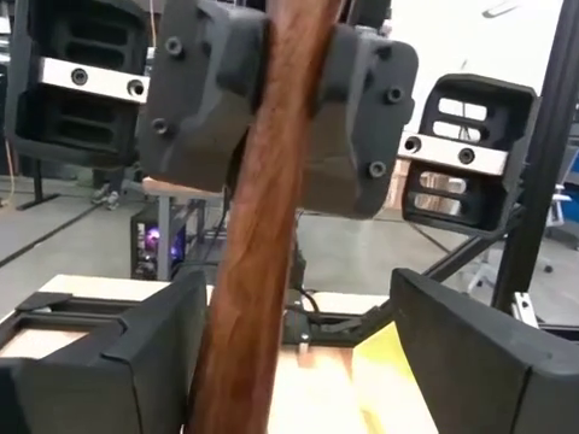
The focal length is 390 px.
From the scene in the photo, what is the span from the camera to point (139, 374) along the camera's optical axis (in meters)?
0.06

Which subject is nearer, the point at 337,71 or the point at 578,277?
the point at 337,71

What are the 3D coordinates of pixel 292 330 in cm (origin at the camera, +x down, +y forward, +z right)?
(17.2, 59.0, 0.4)

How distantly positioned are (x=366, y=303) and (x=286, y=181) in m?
0.69

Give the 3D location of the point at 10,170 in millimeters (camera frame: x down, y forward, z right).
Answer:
(-532, 4265, -3192)

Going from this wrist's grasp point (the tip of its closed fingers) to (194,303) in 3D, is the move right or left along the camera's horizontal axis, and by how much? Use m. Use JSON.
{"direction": "left", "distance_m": 0.026}

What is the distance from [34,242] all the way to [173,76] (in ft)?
11.38

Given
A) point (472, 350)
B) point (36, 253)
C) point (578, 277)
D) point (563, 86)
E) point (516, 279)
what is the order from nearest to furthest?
point (472, 350) < point (563, 86) < point (516, 279) < point (36, 253) < point (578, 277)

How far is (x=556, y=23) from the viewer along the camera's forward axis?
534mm

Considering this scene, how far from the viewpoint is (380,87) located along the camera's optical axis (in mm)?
119

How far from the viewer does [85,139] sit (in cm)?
14.9

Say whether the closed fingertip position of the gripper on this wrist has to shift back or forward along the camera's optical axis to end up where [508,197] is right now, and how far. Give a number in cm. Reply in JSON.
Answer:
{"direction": "forward", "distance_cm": 4.2}

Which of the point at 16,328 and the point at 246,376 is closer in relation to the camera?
the point at 246,376

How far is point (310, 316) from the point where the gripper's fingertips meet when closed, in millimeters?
540

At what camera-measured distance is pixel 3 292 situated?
219.2 cm

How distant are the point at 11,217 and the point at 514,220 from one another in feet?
13.46

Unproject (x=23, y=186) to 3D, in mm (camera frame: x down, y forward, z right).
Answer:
(-349, 4241, -3016)

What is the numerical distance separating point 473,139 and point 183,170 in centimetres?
11.1

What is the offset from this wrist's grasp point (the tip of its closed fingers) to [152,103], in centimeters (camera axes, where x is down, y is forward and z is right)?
(-5.7, 1.4, -4.8)

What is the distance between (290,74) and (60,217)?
4.17 m

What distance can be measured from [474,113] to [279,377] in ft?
1.48

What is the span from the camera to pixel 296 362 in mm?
554

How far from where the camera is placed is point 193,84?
0.400 ft

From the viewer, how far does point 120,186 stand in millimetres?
4187

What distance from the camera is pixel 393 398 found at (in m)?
0.45

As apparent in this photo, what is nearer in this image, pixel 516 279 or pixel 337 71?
pixel 337 71

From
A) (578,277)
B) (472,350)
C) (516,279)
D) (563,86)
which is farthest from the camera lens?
(578,277)
